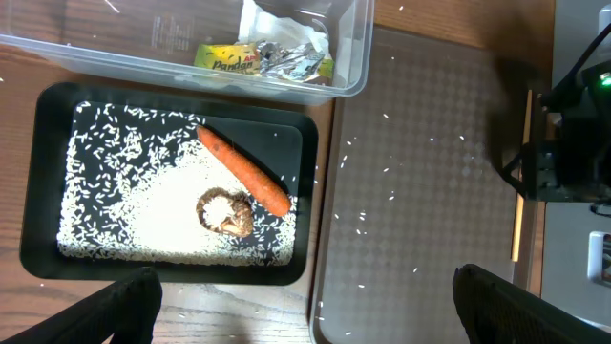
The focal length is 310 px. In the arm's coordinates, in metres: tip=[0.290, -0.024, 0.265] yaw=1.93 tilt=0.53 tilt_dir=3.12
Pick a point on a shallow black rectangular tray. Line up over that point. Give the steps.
Shallow black rectangular tray: pixel (48, 264)
Where the gripper would land: (257, 207)
Error right in the picture ≈ -0.213 m
Error up in the picture ≈ -0.056 m
Picture right, in the arm's axes = (cos(yaw), sin(yaw)) = (cos(1.93), sin(1.93)) = (-0.352, 0.936)
Picture up, in the arm's axes = (-sin(yaw), cos(yaw)) = (-0.936, -0.352)
Move = error right × picture right + error up × picture up = -0.213 × (-0.352, 0.936) + (-0.056) × (-0.936, -0.352) = (0.127, -0.180) m
Target = tip + move = (0.290, -0.024) + (0.127, -0.180) = (0.417, -0.204) m
Distance to move = √(0.127² + (-0.180)²) = 0.220 m
Lined up before moving (within 0.02 m)? 0.220 ≥ 0.02, so no
